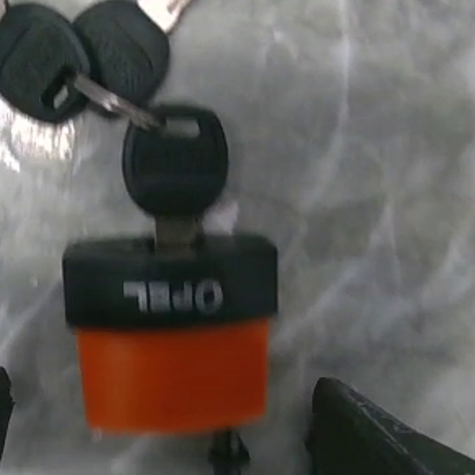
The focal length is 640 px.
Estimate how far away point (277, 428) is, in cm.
16.6
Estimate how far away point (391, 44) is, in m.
0.145
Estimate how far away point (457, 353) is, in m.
0.165
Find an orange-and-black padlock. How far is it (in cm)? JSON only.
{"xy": [169, 350], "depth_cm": 13.5}
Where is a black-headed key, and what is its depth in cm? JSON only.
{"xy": [174, 171], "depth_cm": 13.4}
